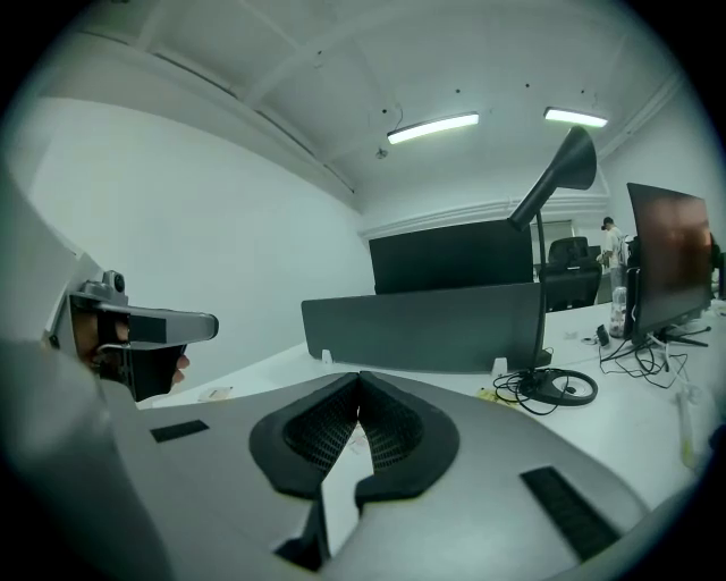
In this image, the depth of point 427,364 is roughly 0.47 meters.
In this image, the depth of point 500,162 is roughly 2.17 meters.
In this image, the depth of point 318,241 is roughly 2.21 meters.
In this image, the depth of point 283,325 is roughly 1.56 meters.
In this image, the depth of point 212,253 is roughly 1.04 meters.
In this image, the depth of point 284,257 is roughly 1.68 meters.
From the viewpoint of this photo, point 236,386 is 0.46 meters away.
